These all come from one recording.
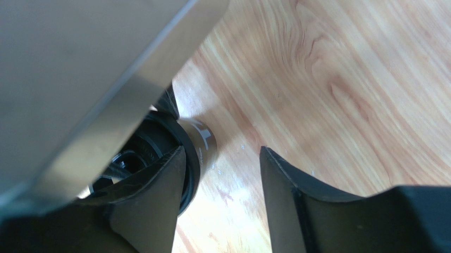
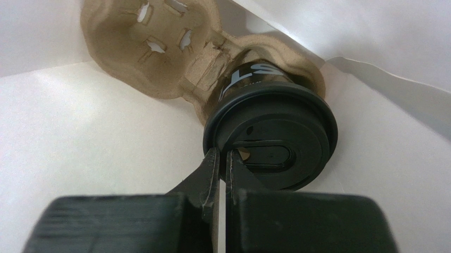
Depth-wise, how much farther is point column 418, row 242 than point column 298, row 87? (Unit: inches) 7.3 in
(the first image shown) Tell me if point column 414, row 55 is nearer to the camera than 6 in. no
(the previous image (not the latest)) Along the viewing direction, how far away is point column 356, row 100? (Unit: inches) 8.2 in
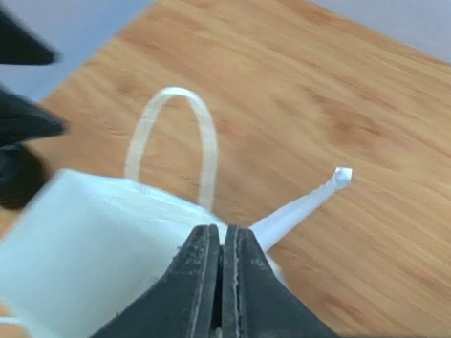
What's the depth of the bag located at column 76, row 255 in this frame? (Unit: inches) 21.4 in
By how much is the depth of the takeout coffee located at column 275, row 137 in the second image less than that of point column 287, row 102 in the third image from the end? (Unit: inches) 3.4 in
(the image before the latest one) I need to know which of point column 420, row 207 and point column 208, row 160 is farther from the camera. point column 420, row 207
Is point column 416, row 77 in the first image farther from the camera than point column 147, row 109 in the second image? no
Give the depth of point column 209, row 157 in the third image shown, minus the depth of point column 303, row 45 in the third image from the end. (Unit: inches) 23.4 in
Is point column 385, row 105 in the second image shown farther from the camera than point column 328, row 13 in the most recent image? no
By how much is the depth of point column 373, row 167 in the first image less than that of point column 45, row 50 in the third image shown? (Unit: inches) 13.7 in
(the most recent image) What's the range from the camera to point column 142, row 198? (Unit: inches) 19.5 in
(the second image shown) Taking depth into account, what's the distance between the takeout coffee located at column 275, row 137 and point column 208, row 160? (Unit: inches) 1.9 in
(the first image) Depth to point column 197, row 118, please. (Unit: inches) 10.0 in
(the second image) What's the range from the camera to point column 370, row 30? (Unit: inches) 8.1 in
